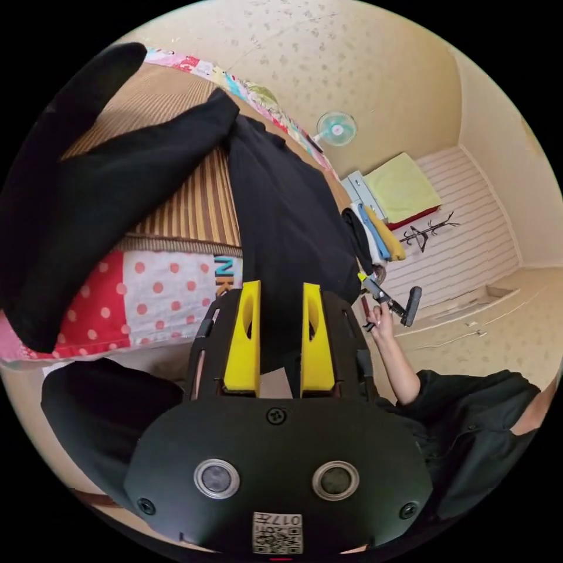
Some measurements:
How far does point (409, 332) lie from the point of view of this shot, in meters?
1.431
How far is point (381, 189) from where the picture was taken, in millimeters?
1861
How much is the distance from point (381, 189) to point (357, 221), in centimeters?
182.4
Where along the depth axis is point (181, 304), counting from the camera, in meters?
0.131
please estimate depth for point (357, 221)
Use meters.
0.759
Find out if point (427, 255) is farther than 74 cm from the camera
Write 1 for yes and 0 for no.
1
